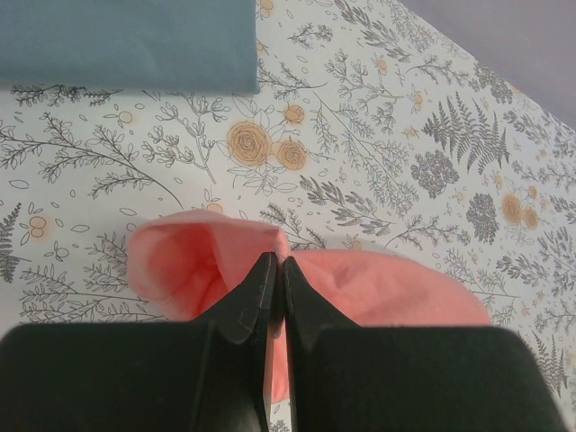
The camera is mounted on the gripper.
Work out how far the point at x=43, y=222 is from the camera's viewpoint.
Somewhere near 8.9 in.
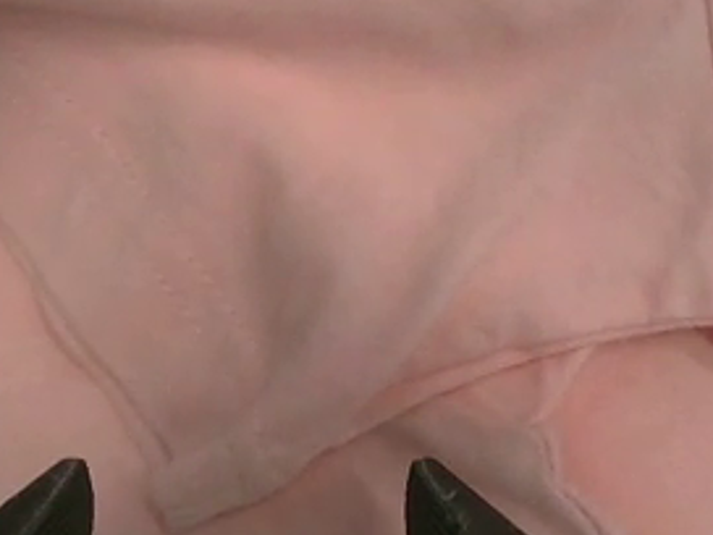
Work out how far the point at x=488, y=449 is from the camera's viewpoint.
Somewhere near 6.3 in.
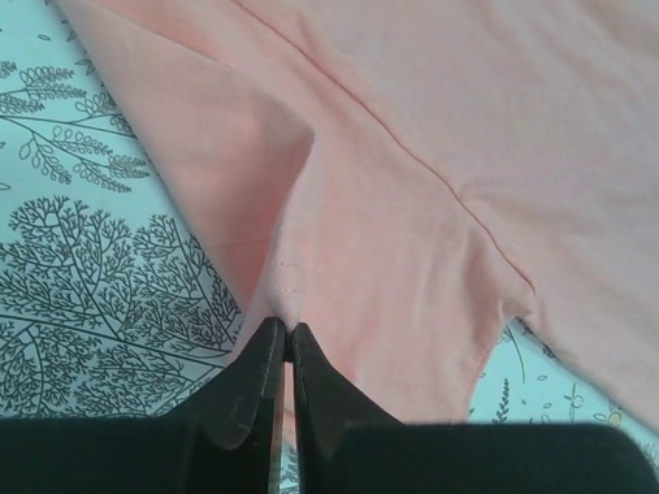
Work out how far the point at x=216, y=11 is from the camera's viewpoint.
Somewhere near 6.7 in.
